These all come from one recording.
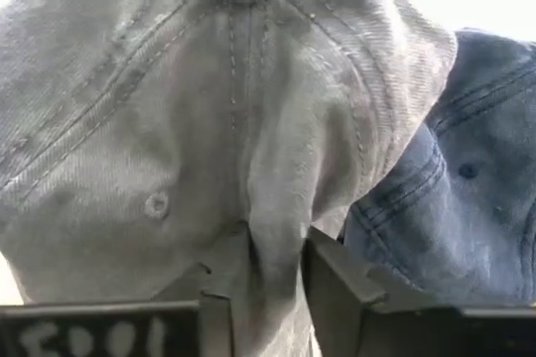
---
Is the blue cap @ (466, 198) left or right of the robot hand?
The blue cap @ (466, 198)? right.
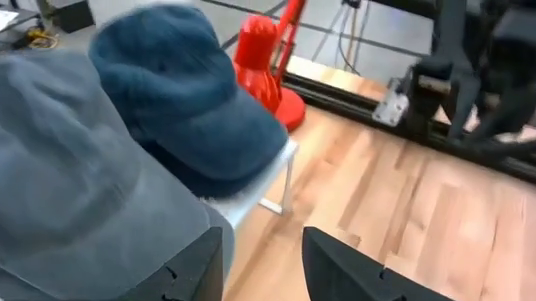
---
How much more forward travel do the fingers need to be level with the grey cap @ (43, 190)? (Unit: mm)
Roughly 105 millimeters.
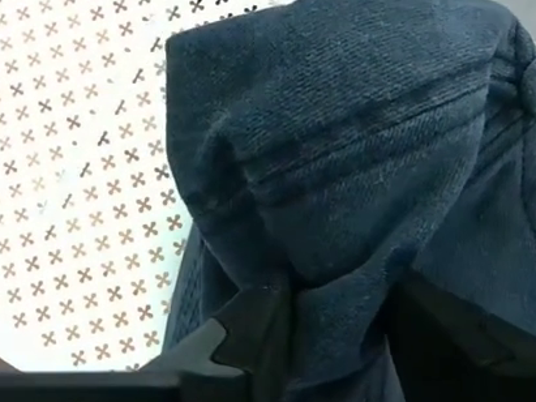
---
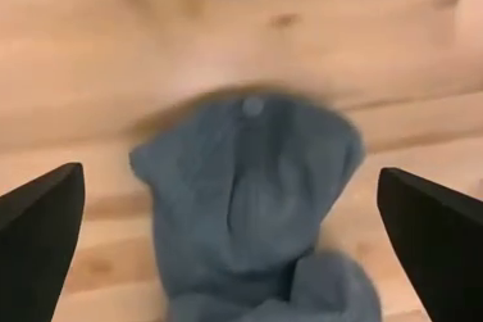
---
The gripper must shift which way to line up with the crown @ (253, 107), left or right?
It's right for the crown @ (253, 107).
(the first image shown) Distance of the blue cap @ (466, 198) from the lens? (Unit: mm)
I'd estimate 182 millimeters.
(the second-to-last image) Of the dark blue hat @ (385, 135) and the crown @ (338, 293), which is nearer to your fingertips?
The crown is nearer.
